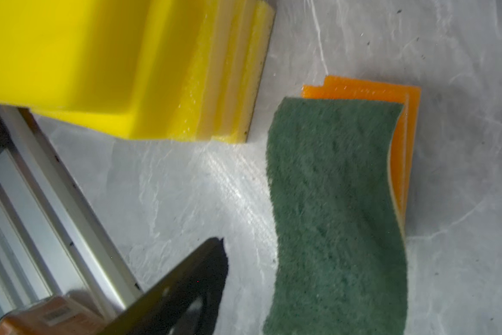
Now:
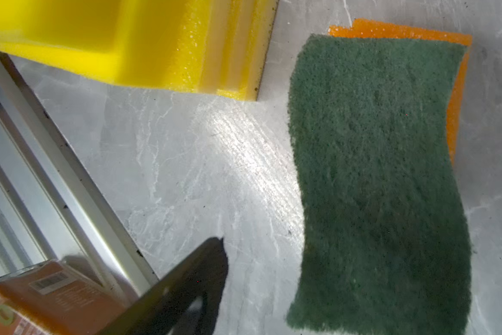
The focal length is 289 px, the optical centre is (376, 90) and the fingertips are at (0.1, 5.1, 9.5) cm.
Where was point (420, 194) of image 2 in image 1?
[367, 222]
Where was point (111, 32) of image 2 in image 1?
[127, 98]
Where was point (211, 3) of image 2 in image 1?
[208, 66]
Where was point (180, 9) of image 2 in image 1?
[182, 74]
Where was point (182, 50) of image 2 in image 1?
[183, 107]
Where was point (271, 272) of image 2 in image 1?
[257, 299]
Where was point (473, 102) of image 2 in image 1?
[431, 139]
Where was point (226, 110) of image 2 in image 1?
[219, 152]
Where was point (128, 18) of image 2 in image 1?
[141, 87]
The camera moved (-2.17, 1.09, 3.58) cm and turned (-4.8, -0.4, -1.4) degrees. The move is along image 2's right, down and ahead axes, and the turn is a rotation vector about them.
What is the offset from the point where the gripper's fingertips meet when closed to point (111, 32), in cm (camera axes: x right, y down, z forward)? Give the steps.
Match in image 1: (127, 98)
Lens distortion: small, but non-square pixels can throw off triangulation
Depth ≈ 12.9 cm
Right of the camera ≈ -11.9 cm
Down from the camera ≈ -2.4 cm
From the fingertips = (right, down, depth) − fingertips = (-11.9, -2.4, 12.9) − (0.1, 5.1, 9.5) = (-12.0, -7.5, 3.4) cm
Between the fingers? no
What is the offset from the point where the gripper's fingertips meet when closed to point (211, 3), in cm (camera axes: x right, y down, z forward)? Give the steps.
Match in image 1: (208, 66)
Lens distortion: small, but non-square pixels can throw off triangulation
Depth ≈ 16.4 cm
Right of the camera ≈ -9.4 cm
Down from the camera ≈ -4.6 cm
From the fingertips = (right, down, depth) − fingertips = (-9.4, -4.6, 16.4) − (0.1, 5.1, 9.5) = (-9.5, -9.7, 6.9) cm
Between the fingers? no
